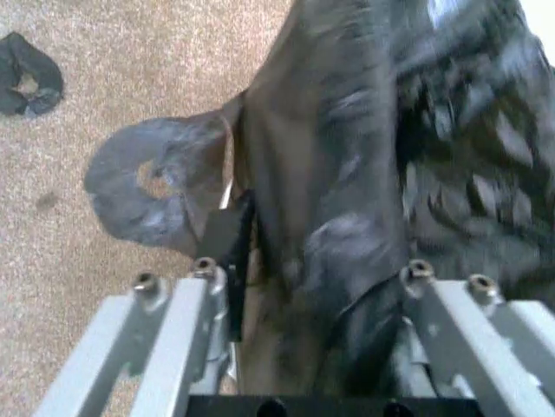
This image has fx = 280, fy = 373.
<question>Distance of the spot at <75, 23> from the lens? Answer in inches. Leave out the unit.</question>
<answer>12.2</answer>
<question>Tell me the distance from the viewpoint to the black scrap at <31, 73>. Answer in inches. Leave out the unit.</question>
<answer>11.4</answer>
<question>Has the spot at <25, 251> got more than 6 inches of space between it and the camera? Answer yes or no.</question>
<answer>yes</answer>
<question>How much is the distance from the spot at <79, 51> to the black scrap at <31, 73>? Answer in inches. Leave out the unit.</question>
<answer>1.9</answer>
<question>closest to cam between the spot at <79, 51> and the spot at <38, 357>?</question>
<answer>spot at <38, 357></answer>
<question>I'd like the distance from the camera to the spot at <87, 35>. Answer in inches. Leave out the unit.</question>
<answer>12.4</answer>
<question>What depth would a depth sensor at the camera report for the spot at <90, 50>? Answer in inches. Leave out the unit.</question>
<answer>12.4</answer>
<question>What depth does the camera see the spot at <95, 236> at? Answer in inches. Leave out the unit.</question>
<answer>11.8</answer>
